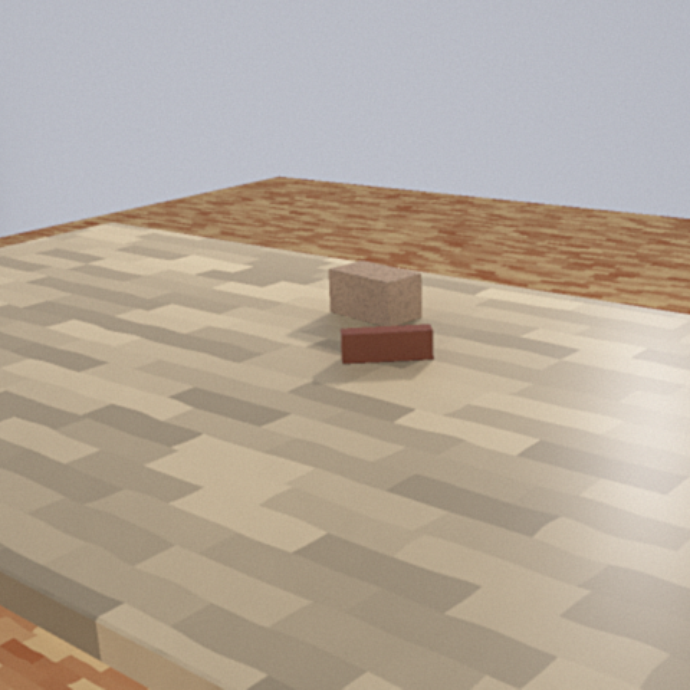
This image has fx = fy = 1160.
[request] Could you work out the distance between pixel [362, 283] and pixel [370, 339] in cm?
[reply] 14
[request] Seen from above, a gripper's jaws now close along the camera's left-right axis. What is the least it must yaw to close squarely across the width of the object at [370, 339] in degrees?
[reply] 88
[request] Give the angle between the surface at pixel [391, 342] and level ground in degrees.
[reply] 90
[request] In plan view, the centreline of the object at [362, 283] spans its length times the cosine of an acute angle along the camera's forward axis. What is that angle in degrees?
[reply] 41
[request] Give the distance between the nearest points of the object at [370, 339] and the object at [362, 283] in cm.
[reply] 9
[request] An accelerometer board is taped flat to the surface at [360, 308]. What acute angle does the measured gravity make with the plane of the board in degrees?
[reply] 0
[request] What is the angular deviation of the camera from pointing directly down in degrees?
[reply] 72
